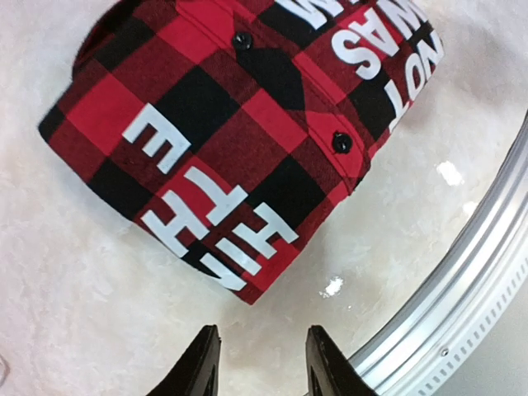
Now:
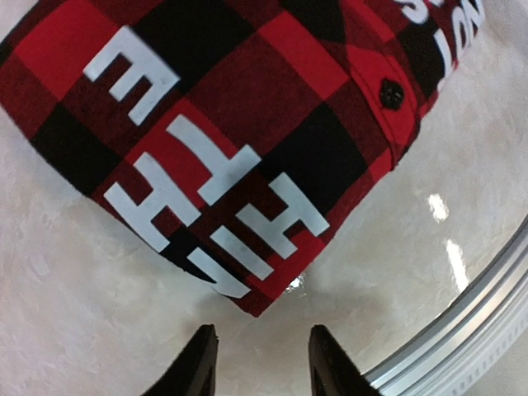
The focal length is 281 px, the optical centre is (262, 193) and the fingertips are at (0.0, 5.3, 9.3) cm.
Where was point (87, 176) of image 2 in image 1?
[130, 206]
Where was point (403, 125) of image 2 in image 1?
[353, 163]
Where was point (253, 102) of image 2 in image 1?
[240, 158]
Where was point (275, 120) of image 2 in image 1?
[256, 169]
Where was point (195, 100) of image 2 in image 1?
[202, 156]
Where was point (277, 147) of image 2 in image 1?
[258, 186]
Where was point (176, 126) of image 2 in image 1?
[191, 174]
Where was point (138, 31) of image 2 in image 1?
[159, 108]
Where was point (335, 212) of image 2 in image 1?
[303, 227]
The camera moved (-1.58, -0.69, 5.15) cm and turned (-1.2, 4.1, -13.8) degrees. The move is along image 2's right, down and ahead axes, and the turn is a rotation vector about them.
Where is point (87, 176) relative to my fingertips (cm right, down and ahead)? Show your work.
In image 1: (130, 206)
Lens distortion: too large to triangulate
Estimated depth ≈ 10.5 cm
Right of the camera ≈ -7.5 cm
Down from the camera ≈ -0.8 cm
Offset = (right, down, depth) - fingertips = (-7.5, -0.8, 10.5) - (0.0, 5.3, 9.3) = (-7.5, -6.1, 1.2) cm
Between the fingers? no
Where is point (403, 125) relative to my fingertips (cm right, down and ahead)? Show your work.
In image 1: (353, 163)
Lens distortion: too large to triangulate
Estimated depth ≈ 11.5 cm
Right of the camera ≈ 6.4 cm
Down from the camera ≈ -3.1 cm
Offset = (right, down, depth) - fingertips = (6.4, -3.1, 11.5) - (0.0, 5.3, 9.3) = (6.4, -8.4, 2.2) cm
Between the fingers? no
